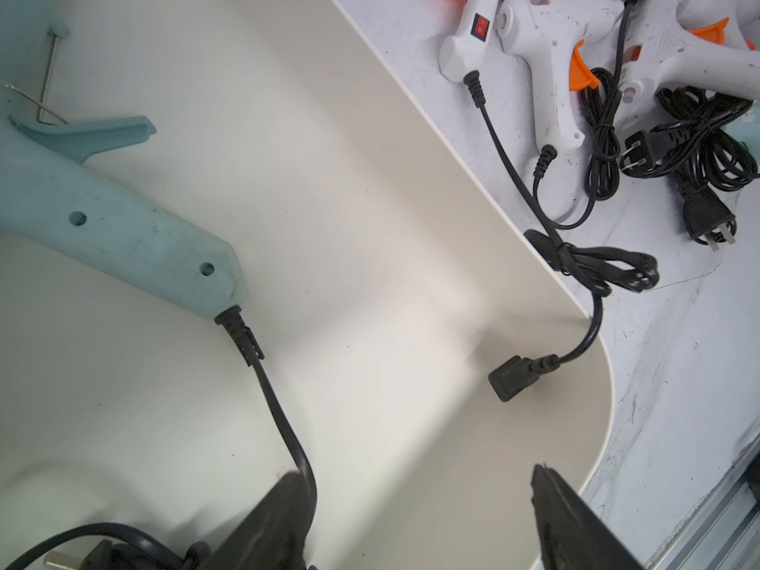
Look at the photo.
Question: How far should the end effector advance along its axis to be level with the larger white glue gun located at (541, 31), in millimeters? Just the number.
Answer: 209

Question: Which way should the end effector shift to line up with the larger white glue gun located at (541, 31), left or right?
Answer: right

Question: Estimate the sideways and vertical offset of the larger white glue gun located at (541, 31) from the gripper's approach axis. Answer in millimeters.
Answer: 88 right; 136 up

